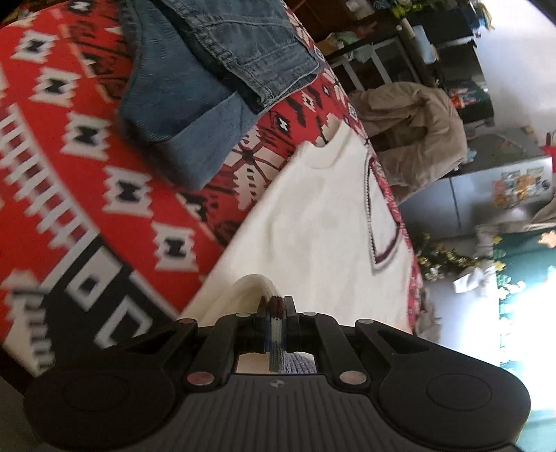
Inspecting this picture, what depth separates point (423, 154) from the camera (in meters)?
0.90

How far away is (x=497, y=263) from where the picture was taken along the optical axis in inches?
42.57

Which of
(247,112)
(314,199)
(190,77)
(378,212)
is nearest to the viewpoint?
(190,77)

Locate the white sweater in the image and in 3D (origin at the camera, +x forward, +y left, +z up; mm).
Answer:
(312, 222), at (233, -32, 18)

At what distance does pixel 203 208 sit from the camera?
16.3 cm

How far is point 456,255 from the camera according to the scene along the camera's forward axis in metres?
1.40

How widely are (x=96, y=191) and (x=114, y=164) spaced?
20 mm

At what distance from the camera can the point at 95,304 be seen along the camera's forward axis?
102 millimetres

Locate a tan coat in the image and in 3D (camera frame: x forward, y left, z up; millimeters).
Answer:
(417,138), at (932, -597, 445)

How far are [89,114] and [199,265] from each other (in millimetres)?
117

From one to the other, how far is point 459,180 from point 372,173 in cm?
132.0

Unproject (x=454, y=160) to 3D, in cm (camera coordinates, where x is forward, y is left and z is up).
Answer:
(86.1, -73.8, 34.2)

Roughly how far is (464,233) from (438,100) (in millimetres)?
1118

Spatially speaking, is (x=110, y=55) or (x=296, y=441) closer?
(x=296, y=441)

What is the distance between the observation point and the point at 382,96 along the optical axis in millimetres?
893

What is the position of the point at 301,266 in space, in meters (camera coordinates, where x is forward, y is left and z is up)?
(0.213, -0.019, -0.020)

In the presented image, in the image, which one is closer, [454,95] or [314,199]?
[314,199]

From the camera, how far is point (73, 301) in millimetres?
93

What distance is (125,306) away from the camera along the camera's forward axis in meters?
0.12
